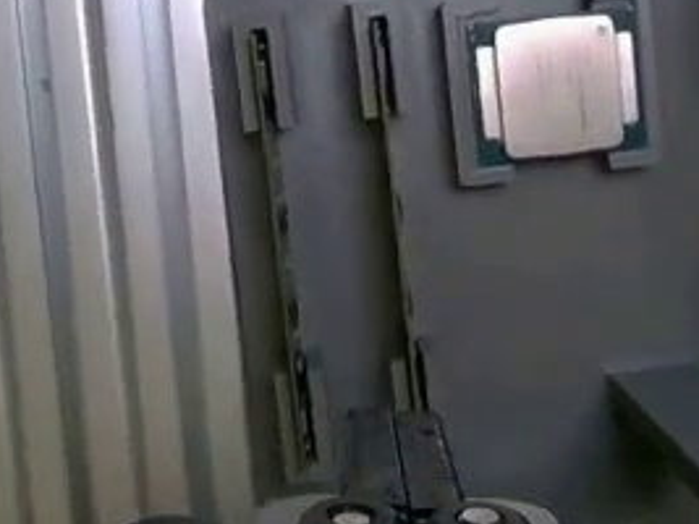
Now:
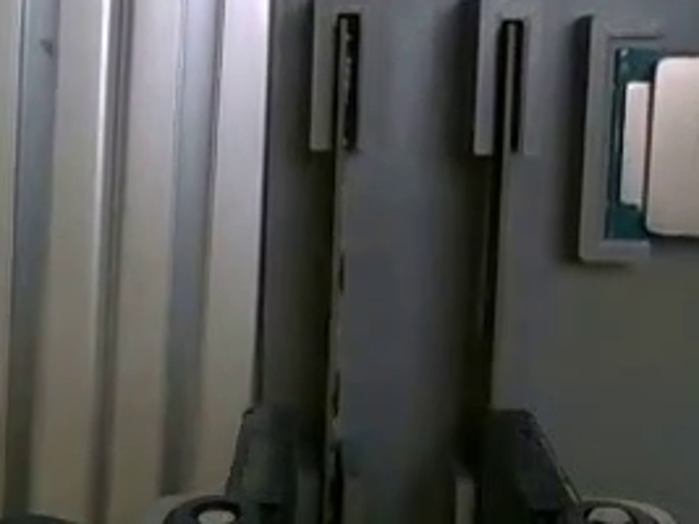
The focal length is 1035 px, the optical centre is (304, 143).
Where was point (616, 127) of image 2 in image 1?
[473, 83]
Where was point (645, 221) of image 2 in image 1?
[506, 150]
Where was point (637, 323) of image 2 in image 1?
[517, 228]
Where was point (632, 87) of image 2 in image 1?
[479, 52]
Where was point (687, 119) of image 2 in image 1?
[524, 70]
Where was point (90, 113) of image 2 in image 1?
[83, 131]
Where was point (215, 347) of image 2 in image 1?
[203, 292]
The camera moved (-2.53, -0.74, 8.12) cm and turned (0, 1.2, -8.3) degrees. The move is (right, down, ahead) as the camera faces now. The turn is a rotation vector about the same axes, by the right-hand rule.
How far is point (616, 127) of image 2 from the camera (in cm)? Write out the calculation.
Same point in image 1: (473, 83)
Lens distortion: small
Without the rotation = (473, 83) rotated by (0, -1.2, 8.3) degrees = (458, 107)
Parallax in x = 458 - 616 = -158 px
Pixels from centre = 458 - 304 = 154 px
Depth = (focal length * move right - pixels from centre * move ahead) / parallax = (1035 * (-2.53) - 154 * 8.12) / (-158) = (-2618.55 - 1250.48) / (-158) = -3869.03 / (-158) = 24.5 cm
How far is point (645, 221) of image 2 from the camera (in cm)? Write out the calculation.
Same point in image 1: (506, 150)
Lens distortion: small
Without the rotation = (506, 150) rotated by (0, -1.2, 8.3) degrees = (481, 177)
Parallax in x = 481 - 645 = -164 px
Pixels from centre = 481 - 304 = 177 px
Depth = (focal length * move right - pixels from centre * move ahead) / parallax = (1035 * (-2.53) - 177 * 8.12) / (-164) = (-2618.55 - 1437.24) / (-164) = -4055.79 / (-164) = 24.7 cm
